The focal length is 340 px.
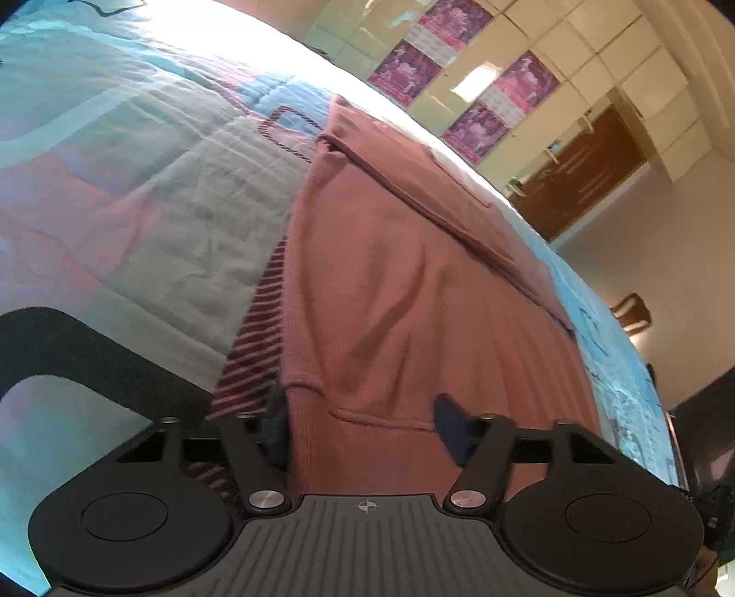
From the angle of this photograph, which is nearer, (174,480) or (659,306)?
(174,480)

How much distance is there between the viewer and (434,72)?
77.37 inches

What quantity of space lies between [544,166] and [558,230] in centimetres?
79.6

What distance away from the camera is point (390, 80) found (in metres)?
2.033

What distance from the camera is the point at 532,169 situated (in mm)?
2800

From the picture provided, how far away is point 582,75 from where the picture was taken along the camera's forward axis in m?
1.733

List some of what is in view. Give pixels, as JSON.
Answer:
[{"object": "dusty-pink knit garment", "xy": [391, 275]}]

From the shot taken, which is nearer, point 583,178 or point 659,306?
point 659,306

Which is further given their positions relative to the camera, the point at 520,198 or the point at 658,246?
the point at 520,198

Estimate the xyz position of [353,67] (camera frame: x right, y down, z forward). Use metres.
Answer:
(-0.114, -1.851, 1.961)

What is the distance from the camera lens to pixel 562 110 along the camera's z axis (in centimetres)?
201.6

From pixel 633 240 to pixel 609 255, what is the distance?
1.003ft

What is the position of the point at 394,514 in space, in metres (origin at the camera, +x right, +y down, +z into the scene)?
(0.005, 0.038, 0.061)

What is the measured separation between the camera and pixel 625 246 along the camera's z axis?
100.82 inches

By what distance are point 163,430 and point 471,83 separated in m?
2.758

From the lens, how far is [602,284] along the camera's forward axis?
8.862 feet

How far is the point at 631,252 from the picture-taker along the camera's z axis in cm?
248.7

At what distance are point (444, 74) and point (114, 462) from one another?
2731 mm
